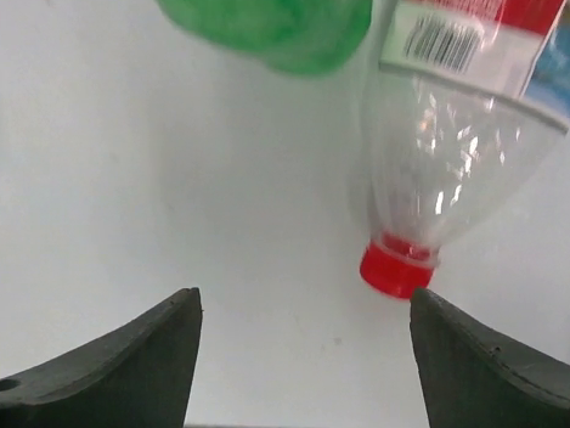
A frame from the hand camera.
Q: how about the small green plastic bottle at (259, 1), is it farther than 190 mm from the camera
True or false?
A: false
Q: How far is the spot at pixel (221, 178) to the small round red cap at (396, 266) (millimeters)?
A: around 103 mm
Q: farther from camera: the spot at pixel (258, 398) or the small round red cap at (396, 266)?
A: the spot at pixel (258, 398)
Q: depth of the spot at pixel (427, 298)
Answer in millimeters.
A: around 131 mm
